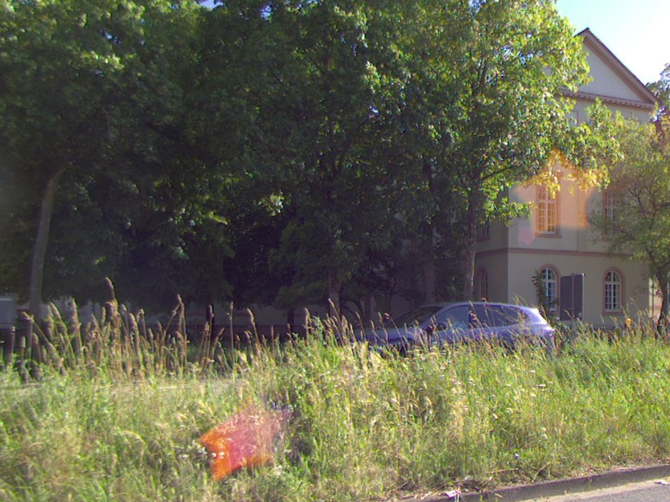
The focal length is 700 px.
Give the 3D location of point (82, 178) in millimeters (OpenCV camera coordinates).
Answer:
(-7459, -2061, 22590)

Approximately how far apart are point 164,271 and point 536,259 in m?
17.6

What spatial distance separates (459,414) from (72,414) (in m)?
2.92

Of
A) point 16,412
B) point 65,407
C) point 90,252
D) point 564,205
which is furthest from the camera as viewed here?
point 564,205

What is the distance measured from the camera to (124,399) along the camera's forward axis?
5660 millimetres

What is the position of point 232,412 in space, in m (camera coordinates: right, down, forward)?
(-0.75, 1.15, 5.29)

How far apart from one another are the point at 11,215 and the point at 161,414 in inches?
795

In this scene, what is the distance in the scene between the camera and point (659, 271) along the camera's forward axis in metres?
33.1

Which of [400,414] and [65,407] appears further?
[400,414]

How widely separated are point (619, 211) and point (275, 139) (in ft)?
59.1

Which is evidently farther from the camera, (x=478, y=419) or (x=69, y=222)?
(x=69, y=222)

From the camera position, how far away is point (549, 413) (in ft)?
19.9

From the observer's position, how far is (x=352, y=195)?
2381cm

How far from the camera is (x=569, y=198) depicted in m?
35.0

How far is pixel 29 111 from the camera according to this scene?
18924 millimetres

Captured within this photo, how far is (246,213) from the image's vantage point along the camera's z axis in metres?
42.9

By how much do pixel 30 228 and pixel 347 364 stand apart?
71.2 feet

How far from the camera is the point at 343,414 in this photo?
5467 mm

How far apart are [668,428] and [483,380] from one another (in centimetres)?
212

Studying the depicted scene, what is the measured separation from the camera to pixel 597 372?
7.65 meters

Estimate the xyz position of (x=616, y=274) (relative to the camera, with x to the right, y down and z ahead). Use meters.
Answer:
(14.97, 1.18, 35.64)

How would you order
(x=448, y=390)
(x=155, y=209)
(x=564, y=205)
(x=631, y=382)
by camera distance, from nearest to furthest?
(x=448, y=390) → (x=631, y=382) → (x=155, y=209) → (x=564, y=205)

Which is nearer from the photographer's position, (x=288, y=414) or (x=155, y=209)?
(x=288, y=414)
